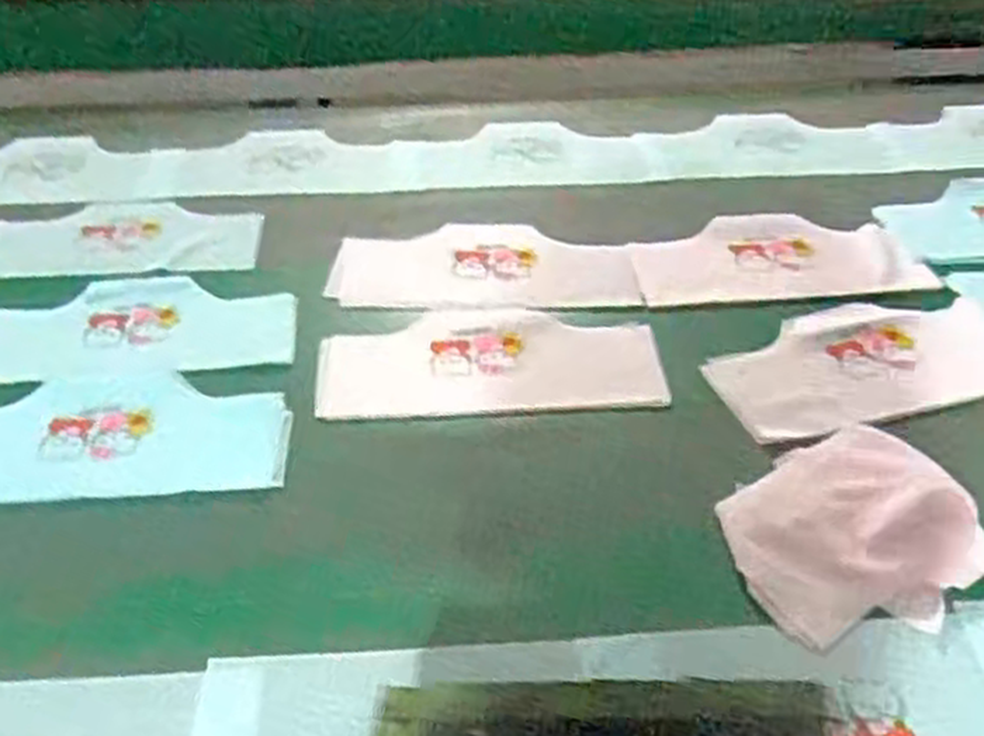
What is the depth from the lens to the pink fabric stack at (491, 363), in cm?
89.1
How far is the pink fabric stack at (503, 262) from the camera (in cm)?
99.8
